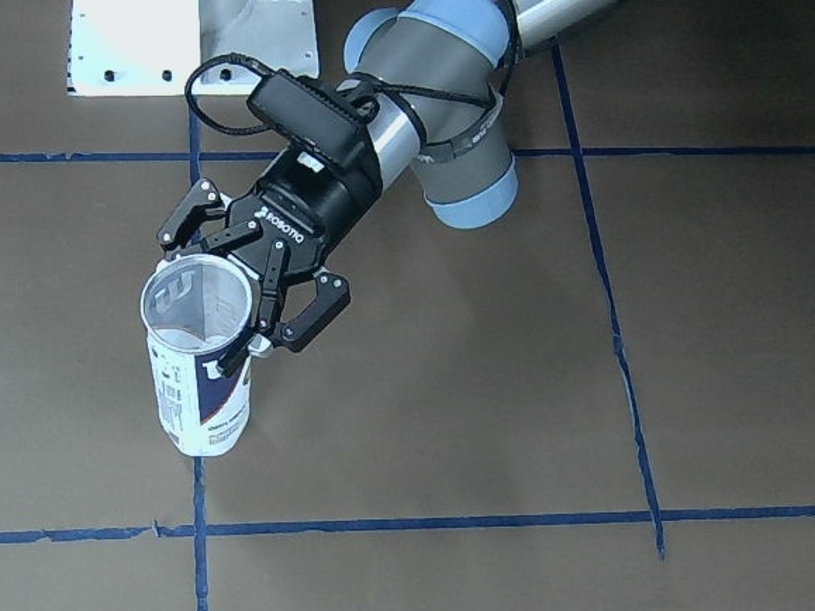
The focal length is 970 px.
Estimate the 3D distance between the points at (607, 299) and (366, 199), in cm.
37.4
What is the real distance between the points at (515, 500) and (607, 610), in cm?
11.8
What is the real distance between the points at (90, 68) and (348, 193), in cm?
46.7
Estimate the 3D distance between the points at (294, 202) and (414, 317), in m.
0.291
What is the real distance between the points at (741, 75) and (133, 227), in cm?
69.1
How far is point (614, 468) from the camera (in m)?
0.878
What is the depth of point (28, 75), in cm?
102.5
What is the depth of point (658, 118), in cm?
105.3
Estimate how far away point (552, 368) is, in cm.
91.8
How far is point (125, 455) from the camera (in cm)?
85.6
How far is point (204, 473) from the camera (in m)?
0.853
